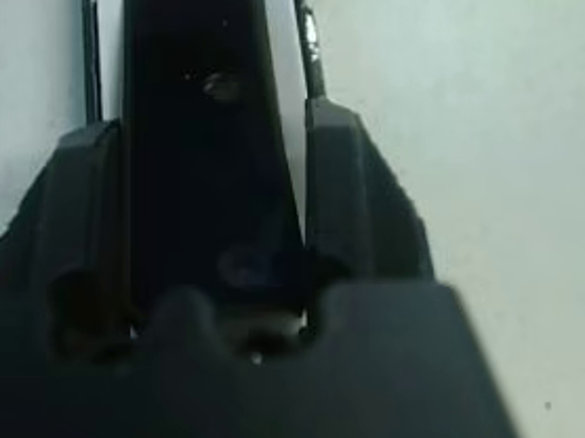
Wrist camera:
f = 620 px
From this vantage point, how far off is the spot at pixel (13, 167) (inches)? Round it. 5 inches.
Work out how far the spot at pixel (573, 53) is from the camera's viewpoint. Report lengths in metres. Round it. 0.16 metres.
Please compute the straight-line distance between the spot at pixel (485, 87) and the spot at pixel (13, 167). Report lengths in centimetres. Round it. 12 centimetres.
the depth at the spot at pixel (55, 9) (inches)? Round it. 6 inches.
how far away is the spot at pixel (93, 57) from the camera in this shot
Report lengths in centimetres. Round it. 12 centimetres.
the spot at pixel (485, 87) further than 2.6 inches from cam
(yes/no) Yes.
